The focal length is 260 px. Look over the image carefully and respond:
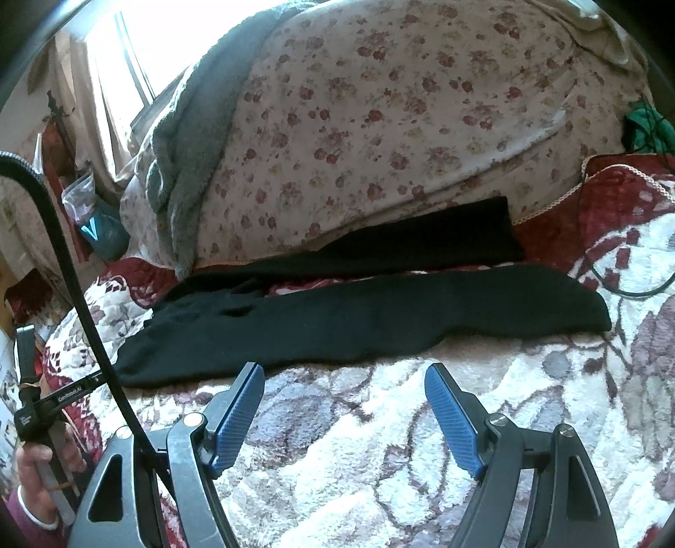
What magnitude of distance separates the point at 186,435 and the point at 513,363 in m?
0.211

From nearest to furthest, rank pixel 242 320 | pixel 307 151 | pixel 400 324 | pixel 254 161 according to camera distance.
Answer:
pixel 400 324
pixel 242 320
pixel 307 151
pixel 254 161

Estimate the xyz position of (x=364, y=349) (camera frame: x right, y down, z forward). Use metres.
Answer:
(0.021, 0.042, 0.213)

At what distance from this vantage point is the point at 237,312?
323 millimetres

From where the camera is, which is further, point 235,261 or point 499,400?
point 235,261

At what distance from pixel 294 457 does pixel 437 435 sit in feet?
0.332

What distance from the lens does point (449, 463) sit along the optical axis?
0.127 metres

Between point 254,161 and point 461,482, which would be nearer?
point 461,482

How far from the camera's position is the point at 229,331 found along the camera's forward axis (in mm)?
293

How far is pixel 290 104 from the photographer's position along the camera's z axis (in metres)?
0.384

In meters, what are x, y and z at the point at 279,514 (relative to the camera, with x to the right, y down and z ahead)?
(-0.040, 0.146, 0.127)

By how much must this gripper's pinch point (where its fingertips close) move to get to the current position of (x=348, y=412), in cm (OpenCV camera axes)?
(0.6, 4.7, 4.9)

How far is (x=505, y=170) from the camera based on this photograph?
28.1 centimetres

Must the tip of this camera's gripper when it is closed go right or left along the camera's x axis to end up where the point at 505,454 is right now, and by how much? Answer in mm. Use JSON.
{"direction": "right", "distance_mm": 47}

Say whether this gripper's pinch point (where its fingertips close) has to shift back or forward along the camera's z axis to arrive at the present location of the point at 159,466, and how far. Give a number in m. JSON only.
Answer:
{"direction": "back", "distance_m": 0.074}

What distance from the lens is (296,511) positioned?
0.127m

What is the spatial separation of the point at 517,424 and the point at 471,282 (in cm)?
14.9

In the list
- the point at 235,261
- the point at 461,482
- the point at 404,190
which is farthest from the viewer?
the point at 235,261

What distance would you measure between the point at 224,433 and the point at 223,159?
1.907 ft

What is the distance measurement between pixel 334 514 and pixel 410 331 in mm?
153

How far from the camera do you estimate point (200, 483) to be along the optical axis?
0.152 feet

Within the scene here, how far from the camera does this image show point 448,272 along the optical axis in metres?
0.268

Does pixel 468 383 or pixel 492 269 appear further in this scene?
pixel 492 269

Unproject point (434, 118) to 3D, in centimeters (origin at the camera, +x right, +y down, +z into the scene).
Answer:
(15.0, -28.5, 31.8)

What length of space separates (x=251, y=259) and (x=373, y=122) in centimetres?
34.7

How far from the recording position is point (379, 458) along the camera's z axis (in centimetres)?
14.4

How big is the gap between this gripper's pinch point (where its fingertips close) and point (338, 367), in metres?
0.088
